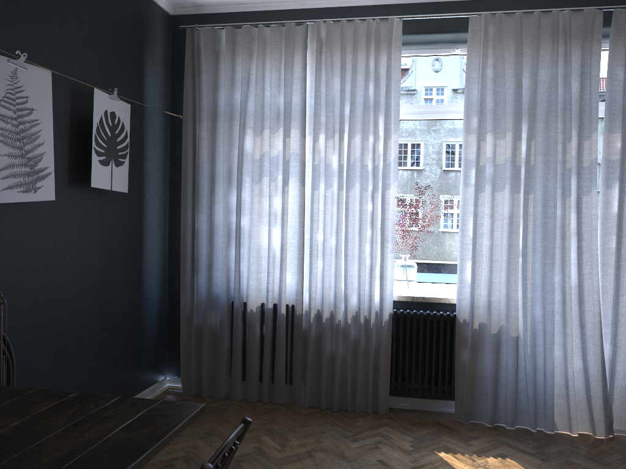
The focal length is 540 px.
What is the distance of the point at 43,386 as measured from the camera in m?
2.92

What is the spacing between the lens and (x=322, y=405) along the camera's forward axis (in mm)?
3894

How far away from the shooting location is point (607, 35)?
382 centimetres

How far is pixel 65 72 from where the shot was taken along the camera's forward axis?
3013 millimetres

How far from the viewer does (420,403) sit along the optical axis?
3967mm

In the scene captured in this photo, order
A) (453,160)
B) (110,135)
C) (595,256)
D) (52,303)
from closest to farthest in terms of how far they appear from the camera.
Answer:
(52,303) < (110,135) < (595,256) < (453,160)

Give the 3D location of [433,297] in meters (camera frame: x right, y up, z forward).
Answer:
(0.86, -0.39, 3.89)

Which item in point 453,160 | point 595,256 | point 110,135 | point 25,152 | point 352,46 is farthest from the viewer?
point 453,160

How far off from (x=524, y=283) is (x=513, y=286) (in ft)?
0.23

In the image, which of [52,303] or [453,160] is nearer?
[52,303]

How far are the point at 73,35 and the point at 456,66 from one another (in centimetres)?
263

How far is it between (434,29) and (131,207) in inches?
97.7

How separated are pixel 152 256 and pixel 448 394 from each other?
7.91 feet

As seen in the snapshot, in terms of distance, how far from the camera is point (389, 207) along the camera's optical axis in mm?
3773

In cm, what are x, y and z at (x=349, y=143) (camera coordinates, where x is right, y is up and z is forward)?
(25, 70, 379)

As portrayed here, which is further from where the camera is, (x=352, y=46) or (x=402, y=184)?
(x=402, y=184)

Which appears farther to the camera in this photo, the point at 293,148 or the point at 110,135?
the point at 293,148

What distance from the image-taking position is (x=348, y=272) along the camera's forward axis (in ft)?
12.6

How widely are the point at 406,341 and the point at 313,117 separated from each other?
1725 millimetres

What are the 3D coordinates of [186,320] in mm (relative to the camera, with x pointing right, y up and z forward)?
(-962, -586, 4111)

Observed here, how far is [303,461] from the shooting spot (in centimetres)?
307

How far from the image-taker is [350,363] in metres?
3.86

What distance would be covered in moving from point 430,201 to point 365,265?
0.78 m
